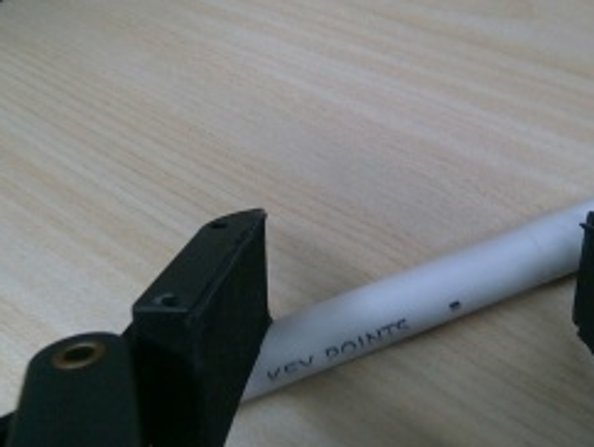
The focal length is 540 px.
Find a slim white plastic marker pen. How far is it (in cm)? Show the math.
Position in the image: (433, 293)
Edge pixels: (435, 260), (457, 315)
Apparent size = sqrt((457 - 435)**2 + (315 - 260)**2) = 59 px
Actual size ~ 1.2 cm
Distance from the camera = focal length * actual size / apparent size = 540 * 1.2 / 59 = 11.0 cm
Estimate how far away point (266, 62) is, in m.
0.146
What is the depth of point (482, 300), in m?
0.107
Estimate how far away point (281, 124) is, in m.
0.137
